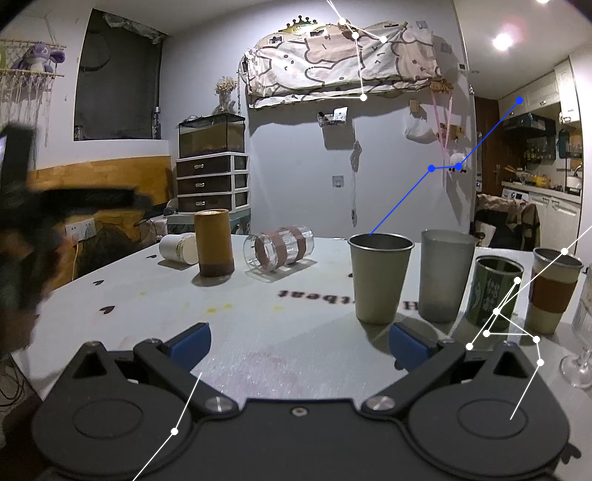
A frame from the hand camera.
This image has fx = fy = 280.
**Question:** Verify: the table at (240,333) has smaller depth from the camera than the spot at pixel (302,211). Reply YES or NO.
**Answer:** YES.

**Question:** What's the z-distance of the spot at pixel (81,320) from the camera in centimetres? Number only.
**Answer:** 32.5

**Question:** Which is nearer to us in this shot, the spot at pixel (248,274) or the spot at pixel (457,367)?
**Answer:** spot at pixel (457,367)

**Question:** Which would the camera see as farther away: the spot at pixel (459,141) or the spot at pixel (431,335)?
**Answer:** spot at pixel (459,141)

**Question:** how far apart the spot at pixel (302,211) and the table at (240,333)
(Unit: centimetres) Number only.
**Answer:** 109.6

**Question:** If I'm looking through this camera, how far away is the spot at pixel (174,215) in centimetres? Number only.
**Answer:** 128.8

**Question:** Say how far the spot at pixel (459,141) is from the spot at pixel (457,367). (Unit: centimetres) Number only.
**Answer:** 129.4

